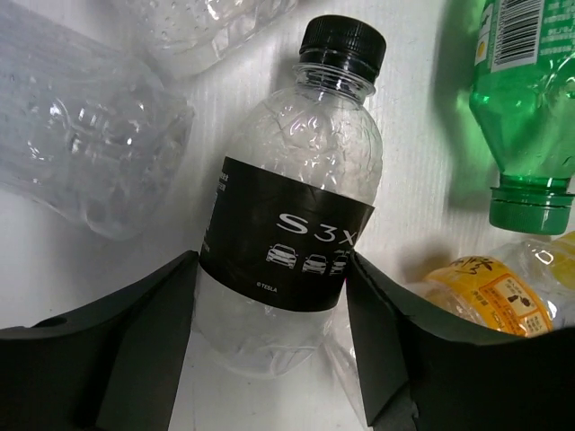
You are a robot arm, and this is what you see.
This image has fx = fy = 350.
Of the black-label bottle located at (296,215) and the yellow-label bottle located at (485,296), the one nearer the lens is the black-label bottle.
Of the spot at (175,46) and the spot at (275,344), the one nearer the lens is the spot at (275,344).
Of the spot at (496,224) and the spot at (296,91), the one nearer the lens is the spot at (296,91).
